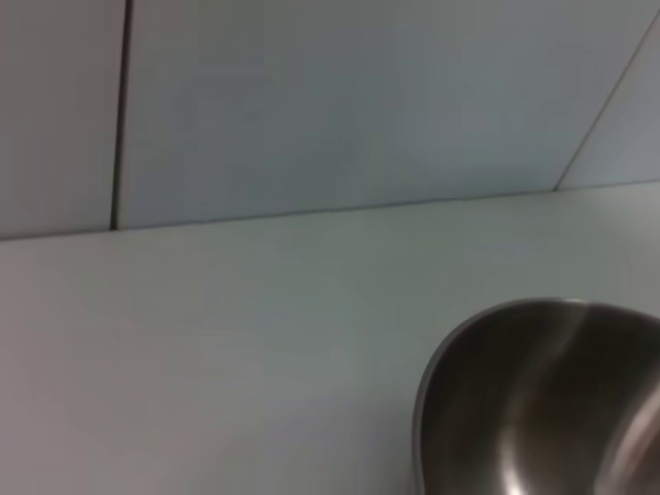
Question: What's the camera's distance to the tiled wall at <340, 103>? No need to be exact. Tell me briefly.
Answer: 0.40 m, roughly.

Question: Work out how far the point at <613, 481> is from the camera's viewpoint. No need to be exact. Tell me briefly.
Answer: 0.30 m.

Question: Give me the depth of the point at <356, 71>. No need to be exact. Tell me briefly.
Answer: Approximately 0.39 m.

Question: Could you estimate how far the point at <414, 170> is from the camera? No need to be exact. Tell me briefly.
Answer: Maybe 0.47 m.

Question: The point at <53, 435> to the tiled wall at <340, 103>, how far? No need to be exact. Tell me briefly.
Answer: Estimated: 0.25 m.

